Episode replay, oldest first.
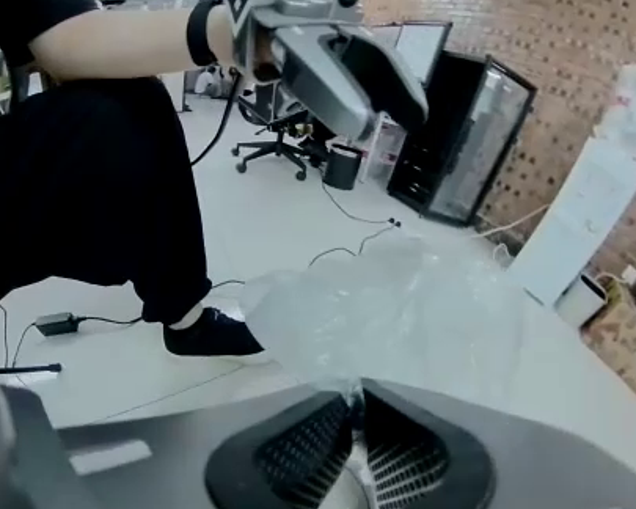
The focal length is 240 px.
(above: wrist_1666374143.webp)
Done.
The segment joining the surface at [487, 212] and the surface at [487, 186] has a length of 0.20 m.
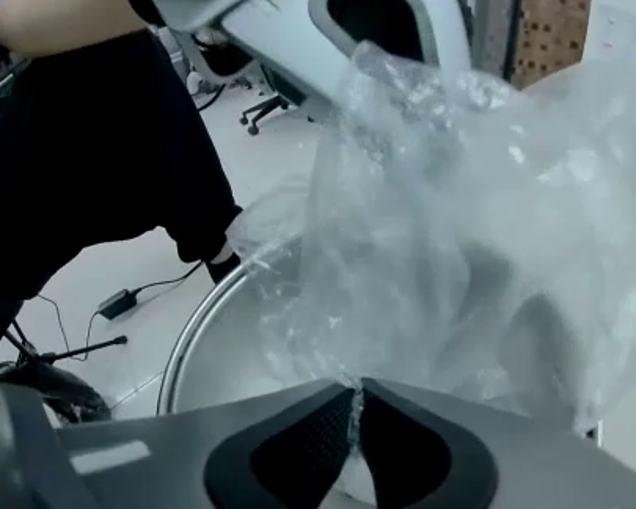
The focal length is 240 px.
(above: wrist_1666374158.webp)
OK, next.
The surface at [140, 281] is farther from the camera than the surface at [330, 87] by 0.60 m.
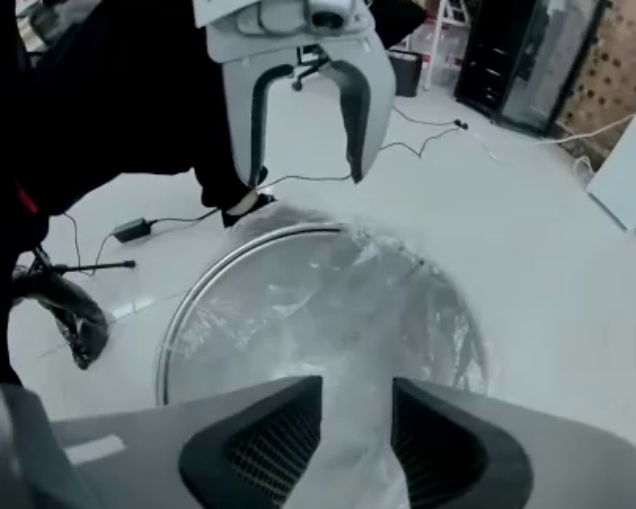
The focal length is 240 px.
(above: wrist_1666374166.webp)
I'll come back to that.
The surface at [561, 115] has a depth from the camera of 0.83 m.
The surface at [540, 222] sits 0.58 m from the camera.
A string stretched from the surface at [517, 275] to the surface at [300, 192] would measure 0.66 m.
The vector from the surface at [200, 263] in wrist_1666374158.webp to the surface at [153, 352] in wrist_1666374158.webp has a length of 0.27 m.
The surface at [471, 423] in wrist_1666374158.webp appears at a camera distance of 0.06 m.
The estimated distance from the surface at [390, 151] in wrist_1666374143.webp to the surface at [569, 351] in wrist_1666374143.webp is 1.73 m.
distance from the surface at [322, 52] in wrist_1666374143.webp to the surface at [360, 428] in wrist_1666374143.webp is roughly 0.21 m
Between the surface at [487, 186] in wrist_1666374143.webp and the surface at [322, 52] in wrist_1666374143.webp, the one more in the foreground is the surface at [322, 52] in wrist_1666374143.webp.
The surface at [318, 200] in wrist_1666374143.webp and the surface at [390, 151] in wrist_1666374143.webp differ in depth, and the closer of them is the surface at [318, 200] in wrist_1666374143.webp.
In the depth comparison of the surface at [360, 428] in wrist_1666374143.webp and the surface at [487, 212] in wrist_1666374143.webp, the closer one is the surface at [360, 428] in wrist_1666374143.webp.
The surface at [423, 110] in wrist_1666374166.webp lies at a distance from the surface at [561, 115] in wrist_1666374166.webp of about 0.87 m.
